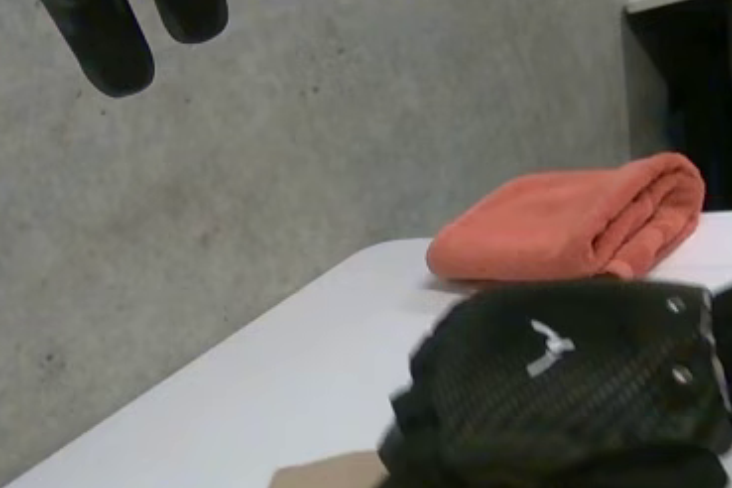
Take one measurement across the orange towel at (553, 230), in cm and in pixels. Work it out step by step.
Physical span ≈ 25.6 cm
Edges: (427, 251), (701, 207)
Span in the image = √((701 − 427)² + (251 − 207)²) = 278 px
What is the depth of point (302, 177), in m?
0.94
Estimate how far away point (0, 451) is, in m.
0.66
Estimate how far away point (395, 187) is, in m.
1.08
